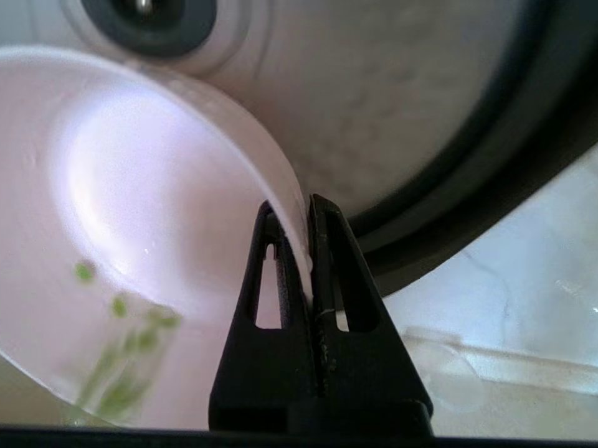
### Point column 139, row 284 vs point column 429, row 347: is the first one farther from the camera? (Y/N)
N

### Can you tell me whether point column 68, row 242 or point column 430, row 369 is closer to the camera?
point column 68, row 242

### Could you work out the distance between point column 139, row 284 and point column 430, row 369 in centimeters? Digits only.
38.7

